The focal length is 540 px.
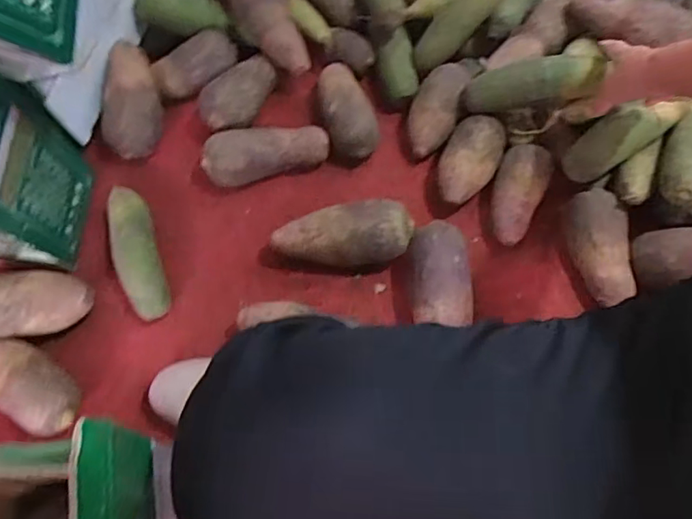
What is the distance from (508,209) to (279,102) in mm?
360

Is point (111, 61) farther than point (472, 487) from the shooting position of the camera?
Yes

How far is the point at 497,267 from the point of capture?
0.714 meters

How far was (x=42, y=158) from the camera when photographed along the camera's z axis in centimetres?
58.9

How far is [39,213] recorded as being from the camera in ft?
1.907

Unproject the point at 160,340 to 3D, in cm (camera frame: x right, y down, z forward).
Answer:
(-22.3, 9.7, 65.1)

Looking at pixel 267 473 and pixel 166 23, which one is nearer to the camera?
pixel 267 473

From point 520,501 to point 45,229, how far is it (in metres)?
0.568

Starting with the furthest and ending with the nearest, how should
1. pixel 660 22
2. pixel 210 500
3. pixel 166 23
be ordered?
pixel 166 23, pixel 660 22, pixel 210 500

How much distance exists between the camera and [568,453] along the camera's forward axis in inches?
9.03

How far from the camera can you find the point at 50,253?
62.2 centimetres

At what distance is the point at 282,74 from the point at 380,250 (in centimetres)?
31.1

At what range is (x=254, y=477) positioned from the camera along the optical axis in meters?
0.207

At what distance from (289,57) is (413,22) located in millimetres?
184

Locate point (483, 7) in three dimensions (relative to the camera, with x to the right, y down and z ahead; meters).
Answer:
(0.190, -0.349, 0.750)

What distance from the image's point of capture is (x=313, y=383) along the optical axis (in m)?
0.230

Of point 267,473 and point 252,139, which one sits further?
point 252,139

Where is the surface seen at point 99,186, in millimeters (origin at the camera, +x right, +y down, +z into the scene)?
(-331, -98, 728)

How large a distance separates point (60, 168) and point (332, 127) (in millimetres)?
339

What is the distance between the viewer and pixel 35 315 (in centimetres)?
59.5

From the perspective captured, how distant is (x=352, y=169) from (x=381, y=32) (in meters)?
0.207

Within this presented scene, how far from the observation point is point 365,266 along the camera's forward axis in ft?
2.235

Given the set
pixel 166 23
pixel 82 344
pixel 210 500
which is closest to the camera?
pixel 210 500
